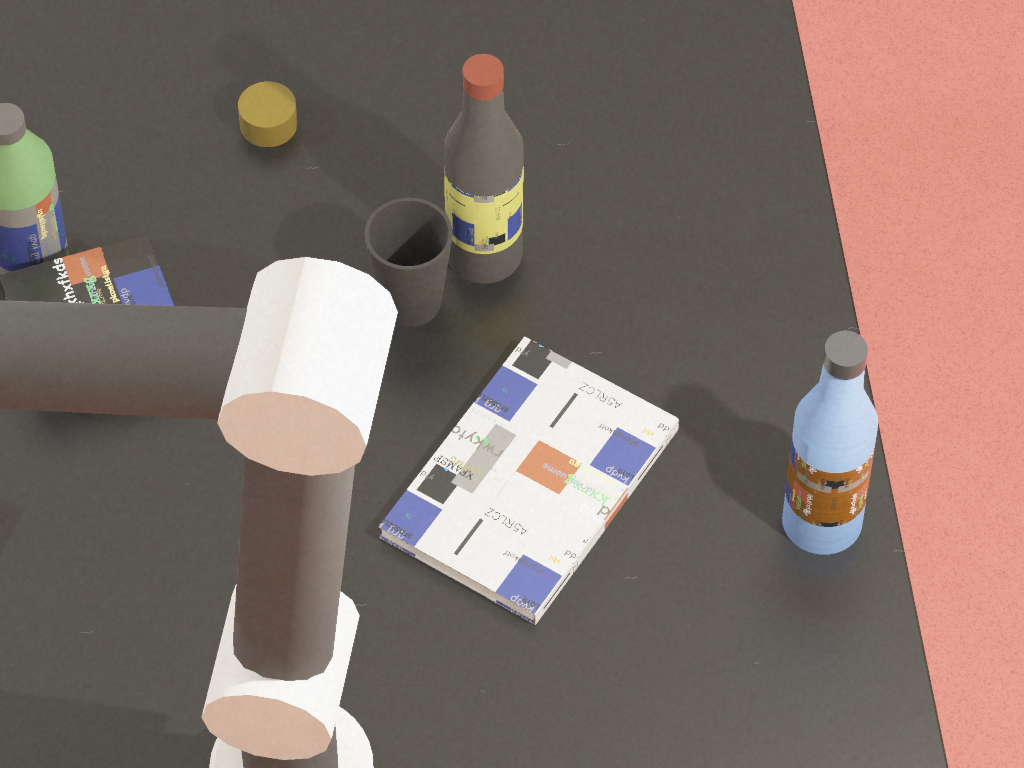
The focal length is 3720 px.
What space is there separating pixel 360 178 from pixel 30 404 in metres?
0.72

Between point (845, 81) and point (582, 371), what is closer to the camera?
point (582, 371)

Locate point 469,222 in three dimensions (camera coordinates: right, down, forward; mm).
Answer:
(-32, -123, 2834)

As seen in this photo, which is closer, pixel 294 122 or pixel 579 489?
pixel 579 489

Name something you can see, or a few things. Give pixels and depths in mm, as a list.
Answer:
- bottle [484,178]: 2784 mm
- book [529,479]: 2783 mm

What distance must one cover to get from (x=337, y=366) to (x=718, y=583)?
2.206 feet

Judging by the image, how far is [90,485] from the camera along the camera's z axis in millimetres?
2797

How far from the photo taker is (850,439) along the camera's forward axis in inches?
104.05

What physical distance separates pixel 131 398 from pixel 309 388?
0.480 ft

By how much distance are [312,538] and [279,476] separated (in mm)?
77

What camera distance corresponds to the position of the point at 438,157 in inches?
116.76

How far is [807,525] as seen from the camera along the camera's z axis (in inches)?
107.81

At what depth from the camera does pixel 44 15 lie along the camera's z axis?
3.04 meters

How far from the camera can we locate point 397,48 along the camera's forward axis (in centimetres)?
302.6

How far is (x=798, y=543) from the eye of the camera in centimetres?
276.6

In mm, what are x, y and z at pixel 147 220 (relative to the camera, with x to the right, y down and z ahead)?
(-287, -129, 2931)

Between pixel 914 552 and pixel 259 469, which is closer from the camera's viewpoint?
pixel 259 469

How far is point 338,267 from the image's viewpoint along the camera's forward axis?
7.154ft
